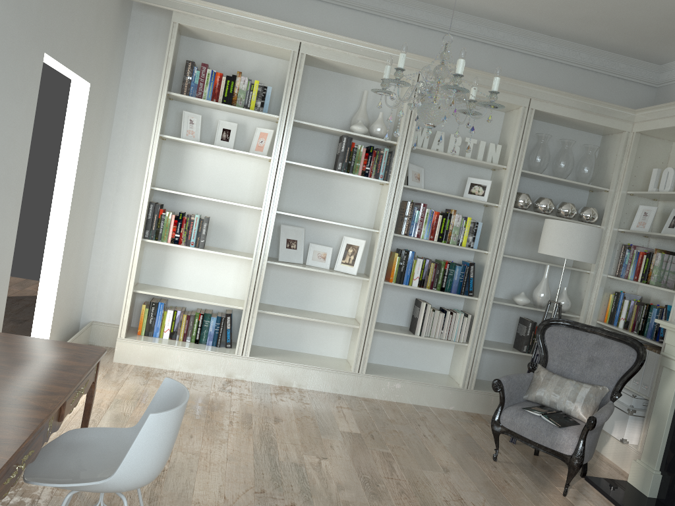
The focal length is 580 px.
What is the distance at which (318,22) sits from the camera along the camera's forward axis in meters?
4.88

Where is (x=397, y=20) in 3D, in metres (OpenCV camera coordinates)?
(0.51, -1.98, 4.96)

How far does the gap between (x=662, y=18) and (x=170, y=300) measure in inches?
173

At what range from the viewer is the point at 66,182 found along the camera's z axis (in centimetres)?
394

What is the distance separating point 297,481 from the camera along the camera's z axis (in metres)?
3.20

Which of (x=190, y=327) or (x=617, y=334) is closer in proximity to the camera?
(x=617, y=334)

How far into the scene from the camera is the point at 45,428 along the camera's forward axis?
77.9 inches

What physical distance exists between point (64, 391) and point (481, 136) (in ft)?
13.5

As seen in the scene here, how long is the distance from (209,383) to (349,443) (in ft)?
4.10

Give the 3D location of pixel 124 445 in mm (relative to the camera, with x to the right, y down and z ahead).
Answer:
(-844, 763, 2322)

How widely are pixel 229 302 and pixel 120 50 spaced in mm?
2148

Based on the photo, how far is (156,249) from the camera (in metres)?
4.87

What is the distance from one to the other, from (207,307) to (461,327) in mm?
2181

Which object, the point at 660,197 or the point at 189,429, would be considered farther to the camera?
the point at 660,197

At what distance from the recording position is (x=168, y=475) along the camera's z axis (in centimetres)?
300

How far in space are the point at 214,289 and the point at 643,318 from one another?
3492 millimetres

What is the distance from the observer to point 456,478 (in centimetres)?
364

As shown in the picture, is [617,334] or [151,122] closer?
[617,334]

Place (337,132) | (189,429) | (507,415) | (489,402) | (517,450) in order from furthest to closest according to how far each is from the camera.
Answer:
(489,402) → (337,132) → (517,450) → (507,415) → (189,429)

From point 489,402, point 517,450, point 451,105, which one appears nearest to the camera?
point 451,105

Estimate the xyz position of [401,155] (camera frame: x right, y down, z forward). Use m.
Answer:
(0.52, -0.79, 4.72)

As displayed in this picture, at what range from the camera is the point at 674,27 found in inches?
174

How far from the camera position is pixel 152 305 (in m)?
4.69
